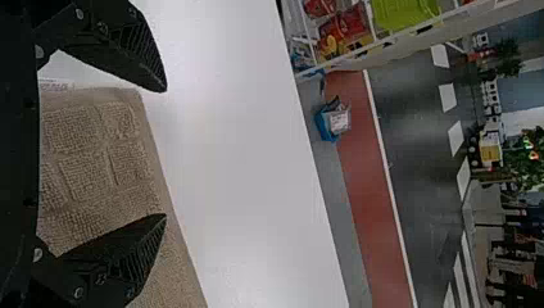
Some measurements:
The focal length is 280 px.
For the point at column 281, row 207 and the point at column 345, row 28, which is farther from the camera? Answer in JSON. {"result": "point at column 345, row 28"}
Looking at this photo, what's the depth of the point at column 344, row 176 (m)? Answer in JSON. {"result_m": 2.09}
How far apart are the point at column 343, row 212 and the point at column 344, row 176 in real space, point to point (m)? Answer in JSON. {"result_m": 0.27}
